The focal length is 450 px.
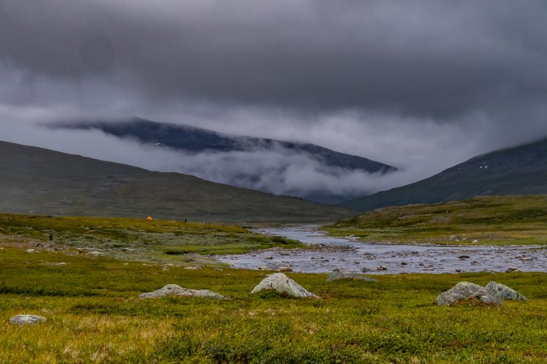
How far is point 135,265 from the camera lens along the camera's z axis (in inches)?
2181

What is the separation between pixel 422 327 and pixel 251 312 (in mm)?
6832

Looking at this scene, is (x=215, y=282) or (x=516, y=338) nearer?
(x=516, y=338)

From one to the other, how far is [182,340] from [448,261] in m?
74.5

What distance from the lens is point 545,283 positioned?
4146 centimetres

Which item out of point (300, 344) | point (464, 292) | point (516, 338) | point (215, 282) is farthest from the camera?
point (215, 282)

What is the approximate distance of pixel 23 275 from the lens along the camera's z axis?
38230mm

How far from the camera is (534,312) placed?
22660mm

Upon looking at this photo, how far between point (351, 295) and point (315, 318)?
14.1 meters

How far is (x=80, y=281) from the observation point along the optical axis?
3563 centimetres

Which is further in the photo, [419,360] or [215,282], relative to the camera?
[215,282]

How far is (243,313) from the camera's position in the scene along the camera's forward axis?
1866cm

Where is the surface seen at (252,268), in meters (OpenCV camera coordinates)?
(-3.21, 12.76, 66.53)

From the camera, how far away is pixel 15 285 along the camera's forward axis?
30176 millimetres

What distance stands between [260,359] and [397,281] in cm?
3762

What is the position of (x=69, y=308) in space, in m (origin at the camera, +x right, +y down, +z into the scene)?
(-9.14, 5.69, 19.68)

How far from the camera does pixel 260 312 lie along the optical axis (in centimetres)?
1921

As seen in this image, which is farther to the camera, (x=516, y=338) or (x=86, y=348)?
(x=516, y=338)

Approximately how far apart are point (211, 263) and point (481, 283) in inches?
1616

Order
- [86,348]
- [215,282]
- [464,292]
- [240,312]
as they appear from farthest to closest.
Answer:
[215,282] > [464,292] > [240,312] > [86,348]

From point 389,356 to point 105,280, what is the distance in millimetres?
31407

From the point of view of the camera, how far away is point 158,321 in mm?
15400

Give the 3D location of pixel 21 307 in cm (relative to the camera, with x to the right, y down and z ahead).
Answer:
(-1106, 554, 1911)
